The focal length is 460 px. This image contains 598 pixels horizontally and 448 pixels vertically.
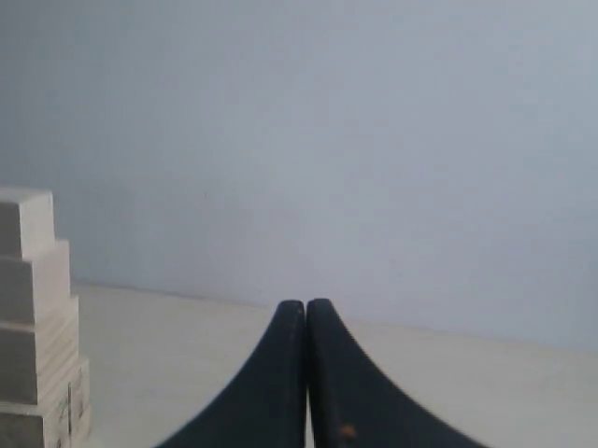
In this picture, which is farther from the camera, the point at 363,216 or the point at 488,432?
the point at 363,216

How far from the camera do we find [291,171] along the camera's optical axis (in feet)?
2.219

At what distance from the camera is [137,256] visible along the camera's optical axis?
733 millimetres

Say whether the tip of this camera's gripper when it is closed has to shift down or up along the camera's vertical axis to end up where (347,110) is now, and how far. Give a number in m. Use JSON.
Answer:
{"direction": "up", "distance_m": 0.169}

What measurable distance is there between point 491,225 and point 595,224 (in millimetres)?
139

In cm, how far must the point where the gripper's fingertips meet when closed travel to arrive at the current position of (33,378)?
31.9

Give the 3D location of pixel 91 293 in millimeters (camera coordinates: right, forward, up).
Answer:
(-318, 714, -134)

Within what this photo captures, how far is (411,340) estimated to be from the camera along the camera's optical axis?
2.212ft

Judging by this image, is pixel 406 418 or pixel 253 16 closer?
pixel 406 418

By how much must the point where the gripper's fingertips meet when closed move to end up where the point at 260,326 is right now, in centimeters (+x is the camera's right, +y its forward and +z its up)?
(-5.6, 54.5, -14.0)

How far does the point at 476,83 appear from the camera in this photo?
24.50 inches

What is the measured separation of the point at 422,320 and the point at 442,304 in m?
0.039

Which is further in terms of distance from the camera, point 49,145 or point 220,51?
point 49,145

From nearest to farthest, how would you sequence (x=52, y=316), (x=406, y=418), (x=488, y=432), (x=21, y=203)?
(x=406, y=418) < (x=21, y=203) < (x=52, y=316) < (x=488, y=432)

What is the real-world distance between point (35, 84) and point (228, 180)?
1.040 feet

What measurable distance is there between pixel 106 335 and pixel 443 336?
47.5 cm

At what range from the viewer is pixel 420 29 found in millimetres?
614

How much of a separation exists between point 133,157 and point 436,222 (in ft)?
1.513

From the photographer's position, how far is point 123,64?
2.184 ft

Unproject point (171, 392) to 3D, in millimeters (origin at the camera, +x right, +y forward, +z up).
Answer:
(-138, 506, -203)

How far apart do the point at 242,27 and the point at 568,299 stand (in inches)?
23.87

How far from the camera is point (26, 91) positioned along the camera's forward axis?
69.0 cm

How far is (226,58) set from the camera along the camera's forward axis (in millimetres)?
648

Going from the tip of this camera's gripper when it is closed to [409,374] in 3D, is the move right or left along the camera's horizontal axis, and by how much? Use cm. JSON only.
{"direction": "right", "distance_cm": 14.0}

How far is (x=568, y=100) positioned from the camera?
616 millimetres

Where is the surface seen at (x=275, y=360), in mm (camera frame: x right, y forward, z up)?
(-4, 86, -29)

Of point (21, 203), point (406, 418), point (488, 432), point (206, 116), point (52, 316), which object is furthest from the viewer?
point (206, 116)
